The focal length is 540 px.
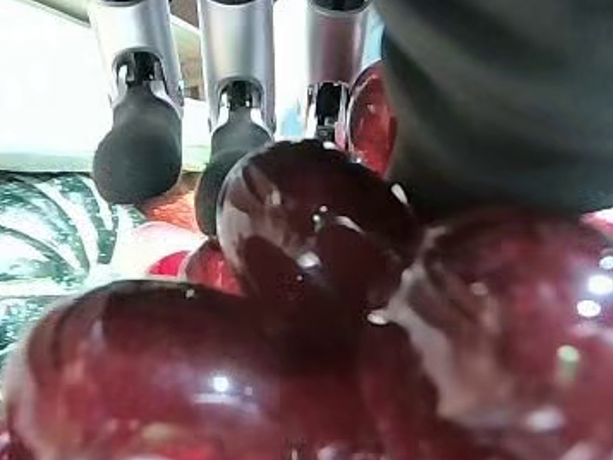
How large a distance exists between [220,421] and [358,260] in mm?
26

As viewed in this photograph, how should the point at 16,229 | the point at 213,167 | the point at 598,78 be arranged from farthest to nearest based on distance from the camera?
the point at 16,229
the point at 213,167
the point at 598,78

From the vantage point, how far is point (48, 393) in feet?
0.200

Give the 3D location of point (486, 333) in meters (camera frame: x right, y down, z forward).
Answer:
(0.020, 0.012, 0.062)

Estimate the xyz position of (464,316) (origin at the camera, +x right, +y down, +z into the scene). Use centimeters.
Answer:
(1.8, 1.0, 6.4)

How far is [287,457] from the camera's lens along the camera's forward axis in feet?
0.206

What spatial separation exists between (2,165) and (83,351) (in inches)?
13.52

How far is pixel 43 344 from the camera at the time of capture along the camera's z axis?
0.065 meters

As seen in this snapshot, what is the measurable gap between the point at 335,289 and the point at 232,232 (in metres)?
0.018

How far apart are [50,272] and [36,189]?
0.218 feet

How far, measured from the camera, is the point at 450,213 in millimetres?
73

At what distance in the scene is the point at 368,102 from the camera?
0.439ft

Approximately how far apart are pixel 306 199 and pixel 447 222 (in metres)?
0.019

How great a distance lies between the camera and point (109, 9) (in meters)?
0.122

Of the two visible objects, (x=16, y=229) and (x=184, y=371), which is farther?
(x=16, y=229)

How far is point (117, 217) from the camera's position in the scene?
0.415 meters

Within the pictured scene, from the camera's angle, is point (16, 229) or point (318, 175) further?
point (16, 229)

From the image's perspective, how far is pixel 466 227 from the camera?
0.069 metres

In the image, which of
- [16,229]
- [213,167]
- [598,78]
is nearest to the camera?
[598,78]

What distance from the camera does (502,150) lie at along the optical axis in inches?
2.53

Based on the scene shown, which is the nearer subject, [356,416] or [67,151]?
[356,416]

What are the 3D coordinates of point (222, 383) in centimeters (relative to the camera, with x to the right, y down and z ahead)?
(-1.0, 1.8, 6.1)
